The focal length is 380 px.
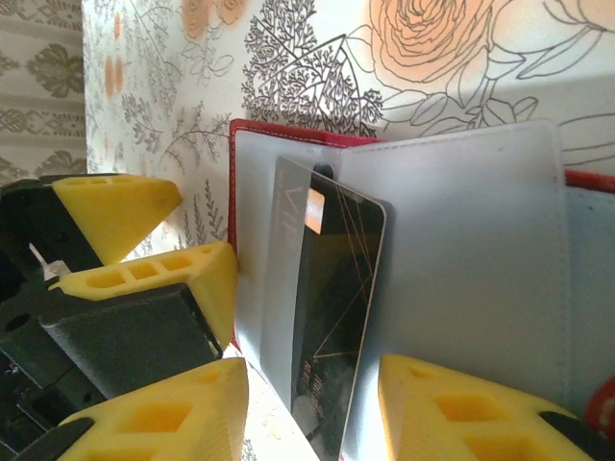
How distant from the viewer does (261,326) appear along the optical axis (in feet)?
0.483

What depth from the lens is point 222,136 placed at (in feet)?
0.585

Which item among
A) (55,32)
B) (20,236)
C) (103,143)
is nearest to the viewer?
(20,236)

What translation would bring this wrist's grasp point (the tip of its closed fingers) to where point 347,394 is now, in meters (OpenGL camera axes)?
(0.009, -0.012, -0.014)

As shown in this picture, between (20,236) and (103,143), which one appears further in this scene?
(103,143)

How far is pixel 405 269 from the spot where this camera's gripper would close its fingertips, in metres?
0.034

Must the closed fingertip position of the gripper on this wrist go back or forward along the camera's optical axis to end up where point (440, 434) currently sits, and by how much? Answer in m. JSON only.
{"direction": "back", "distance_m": 0.035}

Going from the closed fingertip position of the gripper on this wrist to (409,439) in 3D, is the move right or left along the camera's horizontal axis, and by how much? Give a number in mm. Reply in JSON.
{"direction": "right", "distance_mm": 18}

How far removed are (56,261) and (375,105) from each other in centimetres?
19.7

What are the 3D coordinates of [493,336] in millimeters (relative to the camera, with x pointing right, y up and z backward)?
(38, -22, -76)

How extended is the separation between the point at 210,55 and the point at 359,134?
0.111m

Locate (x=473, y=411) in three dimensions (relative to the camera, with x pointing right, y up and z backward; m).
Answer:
(0.032, -0.035, -0.072)

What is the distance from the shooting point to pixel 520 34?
0.073m

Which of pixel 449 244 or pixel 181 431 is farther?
pixel 449 244

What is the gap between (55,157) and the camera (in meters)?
0.534

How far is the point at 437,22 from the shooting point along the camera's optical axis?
0.087m

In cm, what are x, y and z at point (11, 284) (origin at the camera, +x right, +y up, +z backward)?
(-12.1, -2.2, -15.0)

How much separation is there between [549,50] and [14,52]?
61.1 cm

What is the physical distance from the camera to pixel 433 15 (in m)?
0.088

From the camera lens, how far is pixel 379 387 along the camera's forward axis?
0.097 m

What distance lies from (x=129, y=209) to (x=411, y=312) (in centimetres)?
17.9

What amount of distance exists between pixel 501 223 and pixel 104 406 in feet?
0.269

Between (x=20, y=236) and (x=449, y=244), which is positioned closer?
(x=449, y=244)

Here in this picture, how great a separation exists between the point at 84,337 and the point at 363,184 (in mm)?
87

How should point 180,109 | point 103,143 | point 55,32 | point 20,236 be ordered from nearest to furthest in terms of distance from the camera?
point 20,236, point 180,109, point 103,143, point 55,32

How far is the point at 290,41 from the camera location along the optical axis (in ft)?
0.430

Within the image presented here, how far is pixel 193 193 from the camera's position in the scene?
0.698 ft
